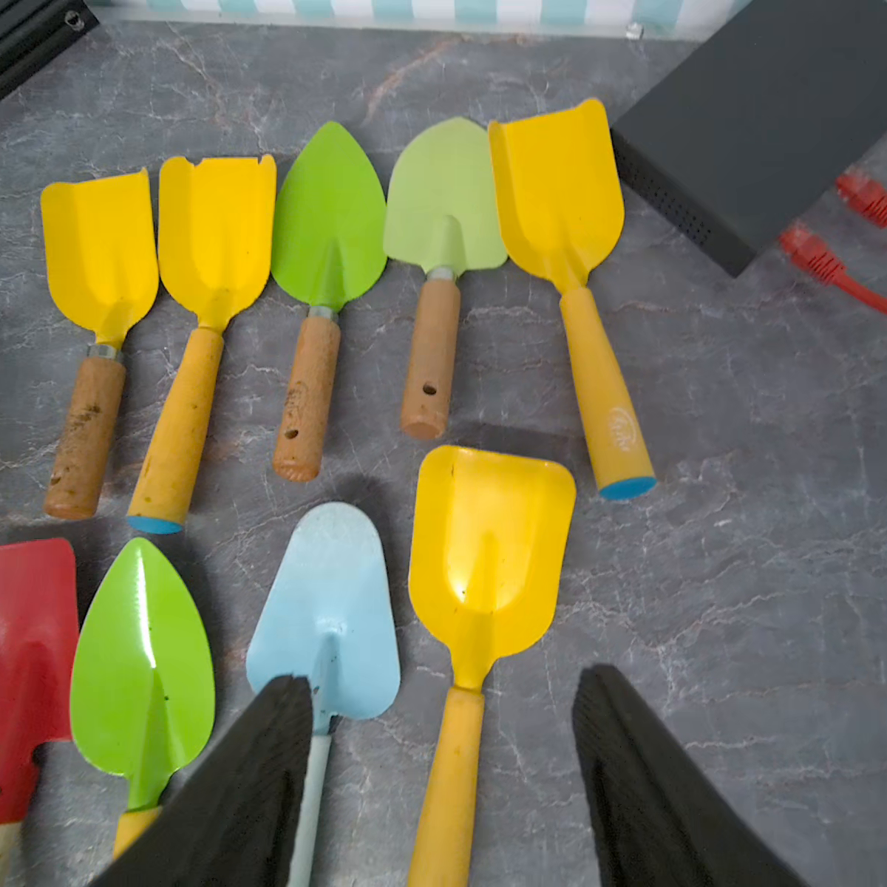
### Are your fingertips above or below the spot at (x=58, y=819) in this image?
above

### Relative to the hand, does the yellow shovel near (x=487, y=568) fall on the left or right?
right

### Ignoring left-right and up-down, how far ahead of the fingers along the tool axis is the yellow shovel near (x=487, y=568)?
approximately 12.2 cm

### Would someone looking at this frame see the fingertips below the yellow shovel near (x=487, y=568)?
yes

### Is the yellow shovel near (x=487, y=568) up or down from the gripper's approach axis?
down

